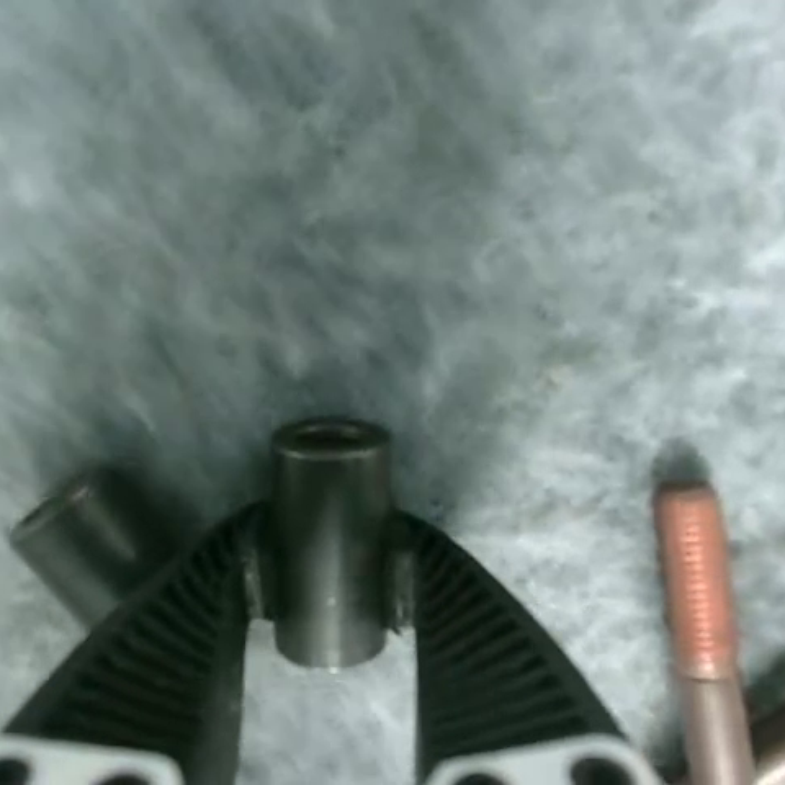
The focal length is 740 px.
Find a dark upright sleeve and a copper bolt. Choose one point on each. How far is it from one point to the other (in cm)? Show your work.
Dark upright sleeve: pixel (329, 489), depth ≈ 10.0 cm
Copper bolt: pixel (692, 587), depth ≈ 11.1 cm
Difference across the image ≈ 5.6 cm
Depth difference = 11.1 - 10.0 = 1.1 cm
Total distance = sqrt(difference across the image^2 + depth difference^2) = sqrt(5.6^2 + 1.1^2) = 5.7 cm
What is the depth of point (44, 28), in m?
0.097
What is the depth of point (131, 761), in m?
0.072
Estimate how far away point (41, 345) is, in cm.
11.0
